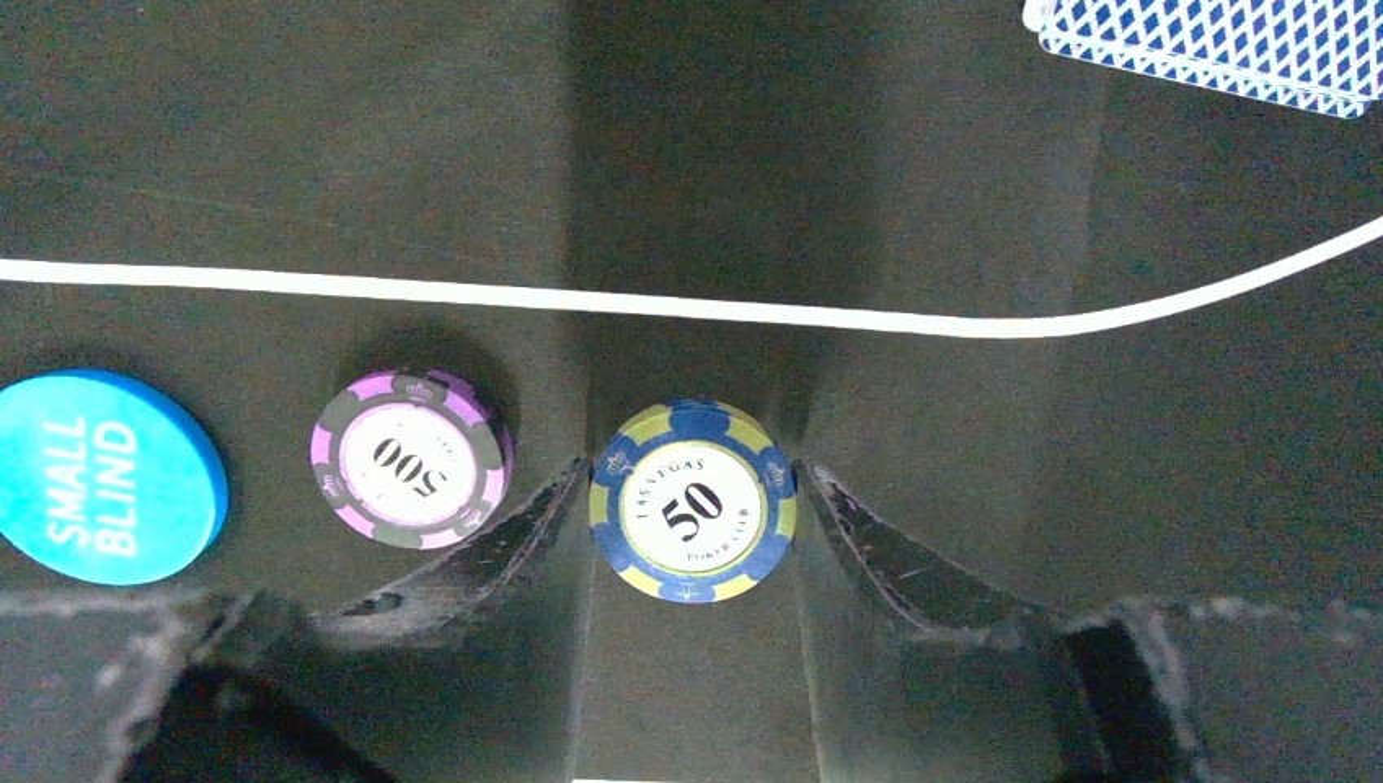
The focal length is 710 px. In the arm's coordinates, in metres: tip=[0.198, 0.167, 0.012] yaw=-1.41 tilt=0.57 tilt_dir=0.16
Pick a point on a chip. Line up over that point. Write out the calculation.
Chip: pixel (693, 488)
Spot straight below the gripper: (693, 476)
Gap right in the image ≈ 0.000 m
Gap up in the image ≈ 0.005 m
Image right, in the arm's axes = (cos(yaw), sin(yaw)) = (cos(-1.41), sin(-1.41)) = (0.160, -0.987)
Image up, in the arm's axes = (-sin(yaw), cos(yaw)) = (0.987, 0.160)
Move = gap right × image right + gap up × image up = 0.000 × (0.160, -0.987) + 0.005 × (0.987, 0.160) = (0.005, 0.001) m
New position = tip + move = (0.198, 0.167) + (0.005, 0.001) = (0.203, 0.168) m
Length of the move = √(0.005² + 0.001²) = 0.005 m
Lined up already (within 0.02 m)? 0.005 < 0.02, so yes
